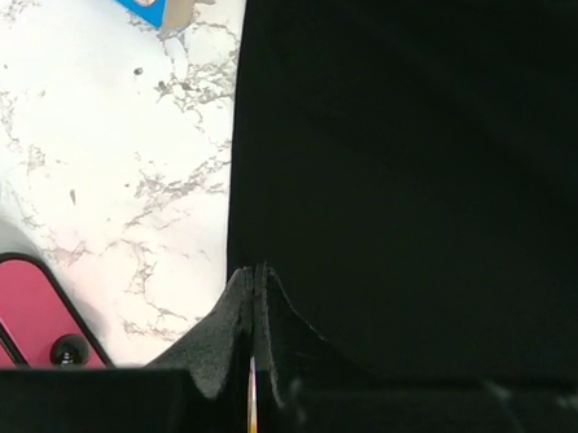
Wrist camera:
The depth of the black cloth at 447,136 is 22.6 centimeters.
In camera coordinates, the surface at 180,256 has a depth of 33.7 centimeters.
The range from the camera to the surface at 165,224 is 33.3 centimeters.
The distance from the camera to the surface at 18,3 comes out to 32.3 centimeters.
